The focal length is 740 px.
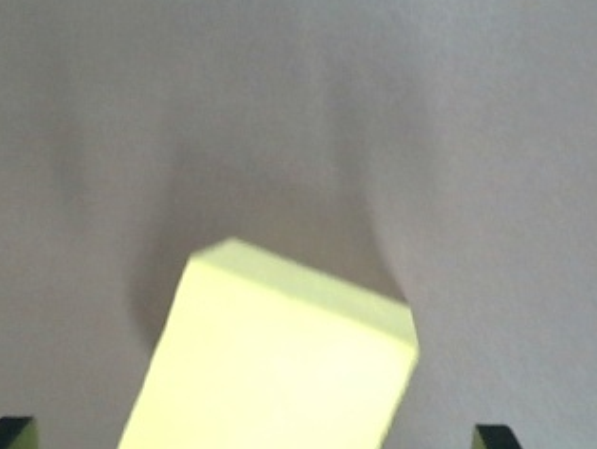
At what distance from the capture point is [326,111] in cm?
24.6

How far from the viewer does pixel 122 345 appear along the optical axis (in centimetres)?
25.8

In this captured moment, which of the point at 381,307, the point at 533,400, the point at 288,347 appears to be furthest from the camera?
the point at 533,400

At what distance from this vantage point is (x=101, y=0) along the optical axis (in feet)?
0.820

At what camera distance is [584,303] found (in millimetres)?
245

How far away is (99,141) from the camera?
25.3 cm

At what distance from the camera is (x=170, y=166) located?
25.2cm

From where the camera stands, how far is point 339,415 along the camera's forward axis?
0.194 meters

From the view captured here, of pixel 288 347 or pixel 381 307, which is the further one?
pixel 381 307

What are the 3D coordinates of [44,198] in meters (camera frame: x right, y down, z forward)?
(-0.088, -0.009, 0.257)

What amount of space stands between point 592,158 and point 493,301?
5.7 centimetres

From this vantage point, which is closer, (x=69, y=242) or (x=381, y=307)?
(x=381, y=307)

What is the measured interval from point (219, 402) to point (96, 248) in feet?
0.284

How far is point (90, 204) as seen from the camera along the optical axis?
25.5cm

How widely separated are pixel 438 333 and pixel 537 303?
0.034 meters

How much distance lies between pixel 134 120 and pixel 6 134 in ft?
0.151

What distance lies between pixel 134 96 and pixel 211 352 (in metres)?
0.101

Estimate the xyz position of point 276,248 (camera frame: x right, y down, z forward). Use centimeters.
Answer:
(-0.7, 0.8, 25.1)

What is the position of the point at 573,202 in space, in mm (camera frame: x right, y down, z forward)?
(91, -7, 242)

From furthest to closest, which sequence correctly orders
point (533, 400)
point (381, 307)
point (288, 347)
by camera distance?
point (533, 400), point (381, 307), point (288, 347)

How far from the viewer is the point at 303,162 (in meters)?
0.248

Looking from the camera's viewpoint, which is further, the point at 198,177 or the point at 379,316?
the point at 198,177

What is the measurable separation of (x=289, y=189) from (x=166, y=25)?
70mm
